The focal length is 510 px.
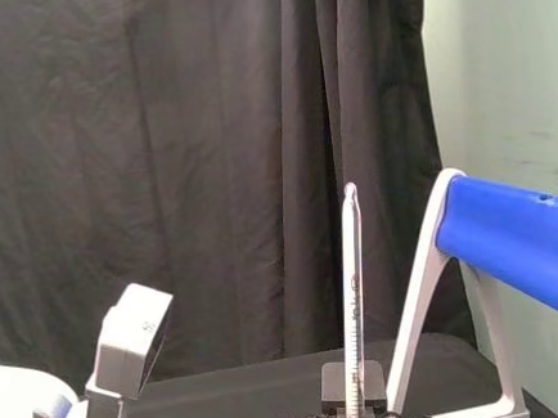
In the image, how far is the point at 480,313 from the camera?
1.064m

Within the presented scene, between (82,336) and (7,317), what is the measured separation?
21.9 centimetres

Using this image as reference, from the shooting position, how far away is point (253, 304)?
3.751 ft

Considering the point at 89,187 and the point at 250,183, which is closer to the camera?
the point at 250,183

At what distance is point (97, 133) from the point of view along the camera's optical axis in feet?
4.074

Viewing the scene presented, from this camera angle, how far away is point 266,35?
1.075 metres

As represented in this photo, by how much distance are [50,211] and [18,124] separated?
0.744ft

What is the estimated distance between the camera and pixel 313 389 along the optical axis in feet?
2.077

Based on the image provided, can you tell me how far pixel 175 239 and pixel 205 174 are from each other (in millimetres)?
178

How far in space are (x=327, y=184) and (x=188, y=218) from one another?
0.379m

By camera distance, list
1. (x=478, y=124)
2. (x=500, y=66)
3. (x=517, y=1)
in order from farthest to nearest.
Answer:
(x=478, y=124)
(x=500, y=66)
(x=517, y=1)

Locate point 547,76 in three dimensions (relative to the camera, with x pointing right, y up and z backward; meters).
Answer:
(0.470, 0.233, -0.843)

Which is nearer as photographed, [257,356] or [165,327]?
[165,327]

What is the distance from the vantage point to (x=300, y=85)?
99.4 centimetres

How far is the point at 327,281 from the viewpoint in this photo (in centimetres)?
103.9

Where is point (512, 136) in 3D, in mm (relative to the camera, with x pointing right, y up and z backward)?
(467, 144, -973)

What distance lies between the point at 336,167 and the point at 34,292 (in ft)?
2.888

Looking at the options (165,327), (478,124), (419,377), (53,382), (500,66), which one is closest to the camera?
(165,327)

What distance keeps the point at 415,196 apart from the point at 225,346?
1.955 ft

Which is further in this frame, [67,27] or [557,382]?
[67,27]

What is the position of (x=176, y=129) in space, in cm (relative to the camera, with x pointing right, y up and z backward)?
(-23.5, 18.6, -119.4)

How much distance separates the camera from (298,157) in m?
1.008

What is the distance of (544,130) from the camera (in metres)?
0.871
